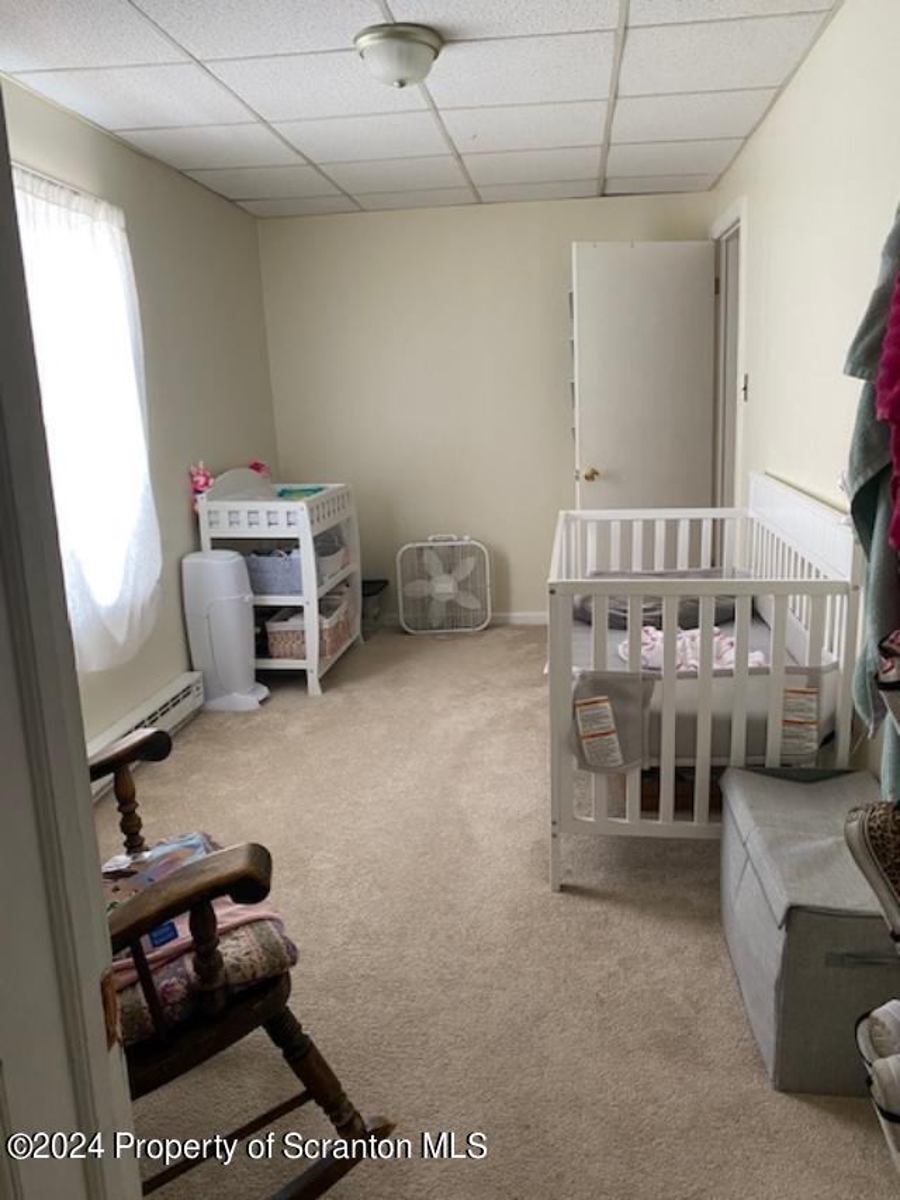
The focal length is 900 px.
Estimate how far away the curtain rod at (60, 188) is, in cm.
294.7
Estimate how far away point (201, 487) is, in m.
3.94
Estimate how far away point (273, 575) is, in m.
4.01
